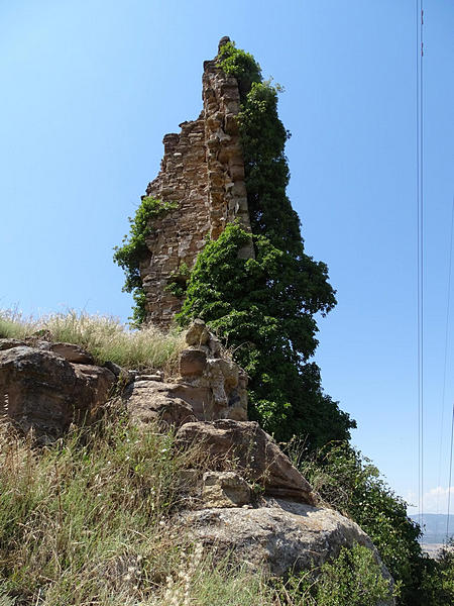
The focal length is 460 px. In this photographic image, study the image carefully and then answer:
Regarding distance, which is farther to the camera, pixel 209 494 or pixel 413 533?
pixel 413 533

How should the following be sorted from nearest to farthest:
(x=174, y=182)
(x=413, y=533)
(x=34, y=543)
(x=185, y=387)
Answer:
1. (x=34, y=543)
2. (x=185, y=387)
3. (x=413, y=533)
4. (x=174, y=182)

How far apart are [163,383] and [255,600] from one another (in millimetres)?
3367

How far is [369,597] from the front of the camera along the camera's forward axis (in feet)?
13.1

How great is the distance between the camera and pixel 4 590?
2.68 meters

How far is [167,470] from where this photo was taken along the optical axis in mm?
4215

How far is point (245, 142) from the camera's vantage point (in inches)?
499

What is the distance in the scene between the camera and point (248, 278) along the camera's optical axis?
35.5ft

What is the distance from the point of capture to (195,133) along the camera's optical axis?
15.1 metres

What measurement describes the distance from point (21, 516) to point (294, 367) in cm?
703

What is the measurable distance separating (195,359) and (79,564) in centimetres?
389

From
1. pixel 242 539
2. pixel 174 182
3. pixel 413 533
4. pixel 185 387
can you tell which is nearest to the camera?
pixel 242 539

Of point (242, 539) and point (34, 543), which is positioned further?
point (242, 539)

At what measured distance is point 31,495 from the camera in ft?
11.0

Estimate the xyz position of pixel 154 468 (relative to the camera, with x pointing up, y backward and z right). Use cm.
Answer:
(-152, -424, -66)

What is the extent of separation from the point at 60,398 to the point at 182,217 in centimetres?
1012

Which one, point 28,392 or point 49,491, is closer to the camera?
point 49,491

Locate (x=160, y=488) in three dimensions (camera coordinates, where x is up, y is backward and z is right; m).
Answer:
(-1.62, -4.04, -0.58)

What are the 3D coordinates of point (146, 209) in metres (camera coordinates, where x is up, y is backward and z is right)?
(2.98, -14.71, -2.56)

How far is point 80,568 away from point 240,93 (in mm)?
13211

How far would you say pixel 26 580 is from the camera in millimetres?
2777

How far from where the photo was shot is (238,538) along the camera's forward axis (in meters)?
3.74

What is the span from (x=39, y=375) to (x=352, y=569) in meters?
3.59
